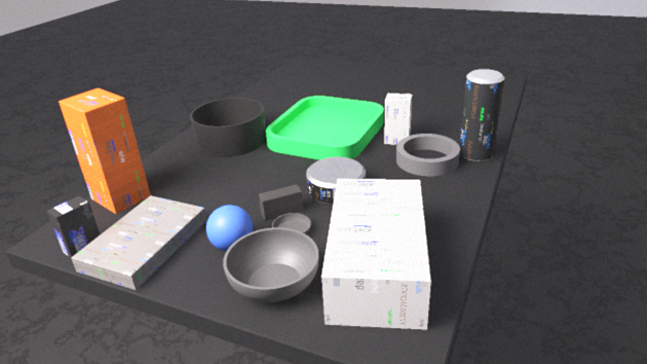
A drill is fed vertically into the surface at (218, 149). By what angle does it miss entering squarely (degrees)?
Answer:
~86 deg
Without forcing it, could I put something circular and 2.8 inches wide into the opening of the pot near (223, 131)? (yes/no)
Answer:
Yes
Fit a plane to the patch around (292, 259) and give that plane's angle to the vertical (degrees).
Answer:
~51 deg
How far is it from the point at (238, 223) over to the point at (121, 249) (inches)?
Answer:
~5.7 inches
